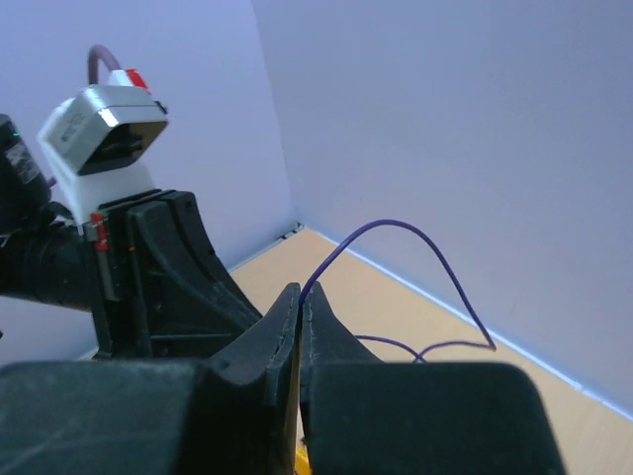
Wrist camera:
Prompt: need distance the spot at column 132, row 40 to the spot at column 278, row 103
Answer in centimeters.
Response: 27.4 centimeters

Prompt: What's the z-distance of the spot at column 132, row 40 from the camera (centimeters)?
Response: 56.9 centimeters

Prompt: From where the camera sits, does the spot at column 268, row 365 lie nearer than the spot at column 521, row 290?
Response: yes

